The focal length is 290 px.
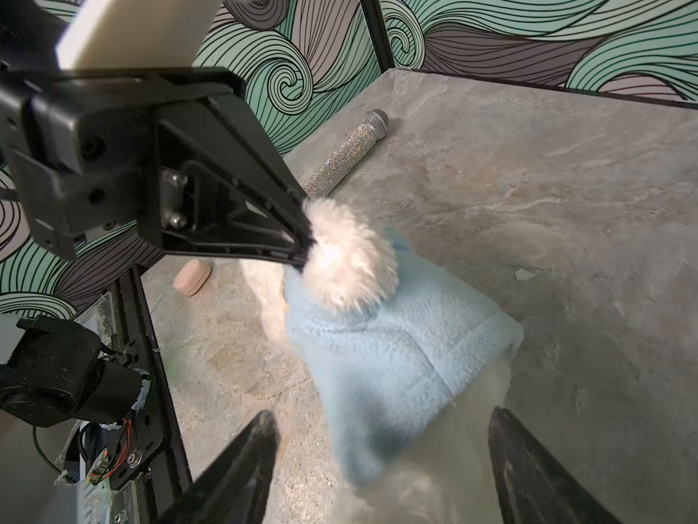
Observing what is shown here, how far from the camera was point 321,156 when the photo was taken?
0.61 meters

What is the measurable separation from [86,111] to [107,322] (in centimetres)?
59.7

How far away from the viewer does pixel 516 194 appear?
366 mm

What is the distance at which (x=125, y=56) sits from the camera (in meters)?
0.12

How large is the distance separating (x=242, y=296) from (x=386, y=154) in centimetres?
33.0

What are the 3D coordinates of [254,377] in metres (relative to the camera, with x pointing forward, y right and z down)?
(0.380, -0.113, 0.133)

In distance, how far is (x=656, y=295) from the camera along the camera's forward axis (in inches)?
9.50

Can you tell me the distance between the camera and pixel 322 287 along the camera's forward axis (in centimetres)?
12.5

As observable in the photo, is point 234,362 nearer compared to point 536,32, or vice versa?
point 234,362

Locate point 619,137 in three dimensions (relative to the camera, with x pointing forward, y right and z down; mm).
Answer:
(346, 354, -153)

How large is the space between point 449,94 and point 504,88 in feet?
0.33

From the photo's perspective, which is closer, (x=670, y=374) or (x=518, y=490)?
(x=518, y=490)

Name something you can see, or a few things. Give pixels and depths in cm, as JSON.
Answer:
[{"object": "glittery microphone", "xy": [348, 149], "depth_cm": 52.0}, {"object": "white paw", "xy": [348, 265], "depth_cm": 11.8}, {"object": "blue garment", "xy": [394, 354], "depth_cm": 12.0}]

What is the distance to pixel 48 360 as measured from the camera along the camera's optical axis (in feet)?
1.13

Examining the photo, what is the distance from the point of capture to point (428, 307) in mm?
123

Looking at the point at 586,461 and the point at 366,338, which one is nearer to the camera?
the point at 366,338

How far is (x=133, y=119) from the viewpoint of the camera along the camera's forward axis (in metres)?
0.11

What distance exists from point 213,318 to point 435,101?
1.765 ft
